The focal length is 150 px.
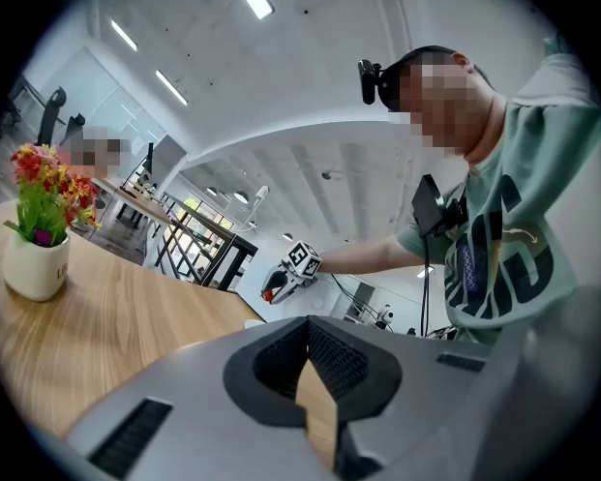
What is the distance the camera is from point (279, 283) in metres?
0.45

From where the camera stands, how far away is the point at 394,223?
11.628 feet

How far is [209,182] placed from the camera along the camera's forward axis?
632.4 centimetres

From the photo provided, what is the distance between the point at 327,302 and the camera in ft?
1.48

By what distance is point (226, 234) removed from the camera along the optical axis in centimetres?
95.1

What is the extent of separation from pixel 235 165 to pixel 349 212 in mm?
5038

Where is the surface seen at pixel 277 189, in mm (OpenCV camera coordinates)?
(-981, -2167, 5909)

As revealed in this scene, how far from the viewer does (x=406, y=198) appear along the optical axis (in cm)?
264.5

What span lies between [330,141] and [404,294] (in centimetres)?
583.5

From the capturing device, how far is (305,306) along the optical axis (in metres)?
0.48

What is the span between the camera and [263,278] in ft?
2.04

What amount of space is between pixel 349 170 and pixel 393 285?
458.6cm

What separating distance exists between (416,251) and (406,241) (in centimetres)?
4.1

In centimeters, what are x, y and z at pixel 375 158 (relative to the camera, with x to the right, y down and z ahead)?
(148.0, -165.0, 248.6)

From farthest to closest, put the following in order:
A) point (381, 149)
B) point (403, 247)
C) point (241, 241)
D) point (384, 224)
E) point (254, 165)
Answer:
1. point (254, 165)
2. point (384, 224)
3. point (381, 149)
4. point (241, 241)
5. point (403, 247)

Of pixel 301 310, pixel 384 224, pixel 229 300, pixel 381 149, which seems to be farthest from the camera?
pixel 384 224

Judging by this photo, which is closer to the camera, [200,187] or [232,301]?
[232,301]

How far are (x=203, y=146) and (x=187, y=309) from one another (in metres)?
5.41

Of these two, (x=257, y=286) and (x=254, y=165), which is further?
(x=254, y=165)

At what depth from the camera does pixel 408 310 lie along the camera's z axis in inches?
168.52

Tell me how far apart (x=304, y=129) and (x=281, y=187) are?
4686 millimetres

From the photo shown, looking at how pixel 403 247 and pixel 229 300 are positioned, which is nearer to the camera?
pixel 403 247

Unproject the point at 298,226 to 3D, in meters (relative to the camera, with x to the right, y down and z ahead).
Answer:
(-0.107, -0.759, 8.079)
